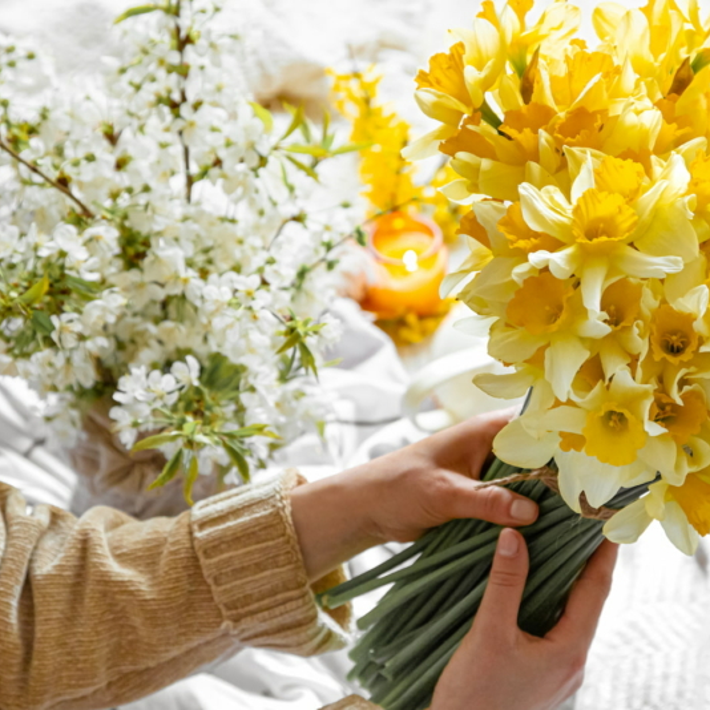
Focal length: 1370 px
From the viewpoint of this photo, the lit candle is 110.9 centimeters away.
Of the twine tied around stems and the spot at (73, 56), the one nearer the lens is the twine tied around stems.
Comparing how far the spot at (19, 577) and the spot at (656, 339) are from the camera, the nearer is the spot at (656, 339).
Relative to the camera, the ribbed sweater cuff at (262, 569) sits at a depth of 75.2 centimeters.
